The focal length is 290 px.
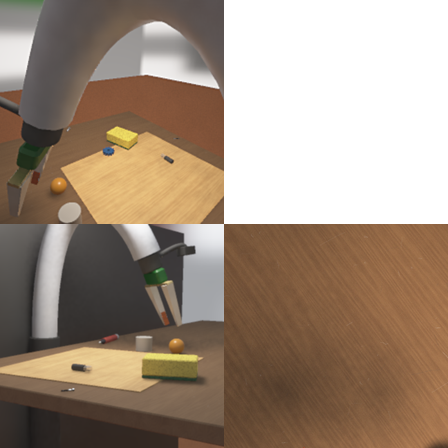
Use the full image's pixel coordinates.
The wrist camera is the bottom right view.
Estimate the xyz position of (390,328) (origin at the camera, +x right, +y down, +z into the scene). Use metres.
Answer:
(0.049, -0.007, 0.262)

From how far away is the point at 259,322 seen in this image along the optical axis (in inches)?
10.40

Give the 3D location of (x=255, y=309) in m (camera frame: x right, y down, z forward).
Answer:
(-0.072, -0.024, 0.266)

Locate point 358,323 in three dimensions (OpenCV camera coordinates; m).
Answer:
(0.020, -0.011, 0.263)

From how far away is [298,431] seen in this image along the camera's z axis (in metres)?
0.247

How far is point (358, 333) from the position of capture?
262mm

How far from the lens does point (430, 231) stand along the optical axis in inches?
10.95

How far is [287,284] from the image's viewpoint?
0.270m

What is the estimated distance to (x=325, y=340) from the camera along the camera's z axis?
26.1cm

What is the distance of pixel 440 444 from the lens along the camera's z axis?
24.4 centimetres

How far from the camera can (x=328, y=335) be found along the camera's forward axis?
26.2cm

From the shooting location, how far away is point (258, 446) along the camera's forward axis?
0.805 feet
